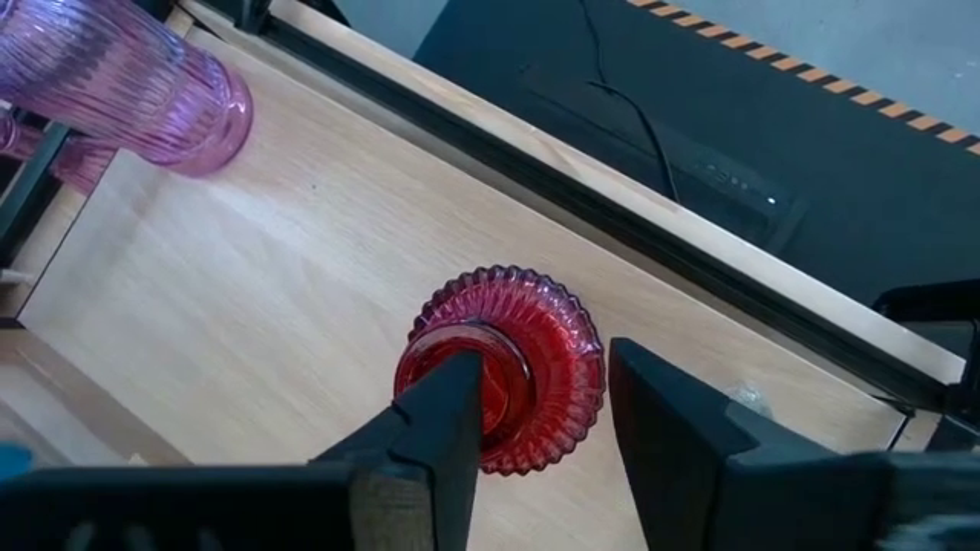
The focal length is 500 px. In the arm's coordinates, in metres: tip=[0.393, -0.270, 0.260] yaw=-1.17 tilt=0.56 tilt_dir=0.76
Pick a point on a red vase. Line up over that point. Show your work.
Red vase: pixel (506, 366)
Where the gripper would land: (547, 361)
Error right in the image: about -0.008 m
Error up in the image: about -0.001 m
Image right, in the arm's axes = (cos(yaw), sin(yaw)) = (cos(-1.17), sin(-1.17)) = (0.390, -0.921)
Image up, in the arm's axes = (-sin(yaw), cos(yaw)) = (0.921, 0.390)
Move = error right * image right + error up * image up = -0.008 * (0.390, -0.921) + (-0.001) * (0.921, 0.390) = (-0.004, 0.007) m
Goal = tip + move = (0.393, -0.270) + (-0.004, 0.007) = (0.389, -0.263) m
Length of the move = sqrt((-0.004)^2 + 0.007^2) = 0.008 m
Lined up to begin with (within 0.02 m)? 0.008 < 0.02, so yes
